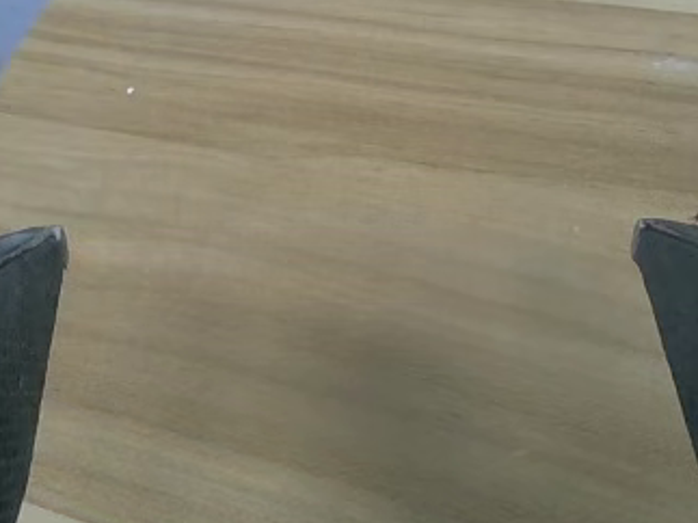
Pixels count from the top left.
Which one is more in the foreground, pixel (586, 169) or pixel (46, 65)?
pixel (586, 169)
So how far away from us is pixel (329, 150) in this picture, in centimetres?
20.2
Would pixel (152, 96) be more than 10 centimetres from the camera in this shot?
Yes.
distance camera pixel (515, 167)
Measure in centimetres.
19.1
How distant is pixel (461, 178) from pixel (586, 169), in centimetres?
2.7
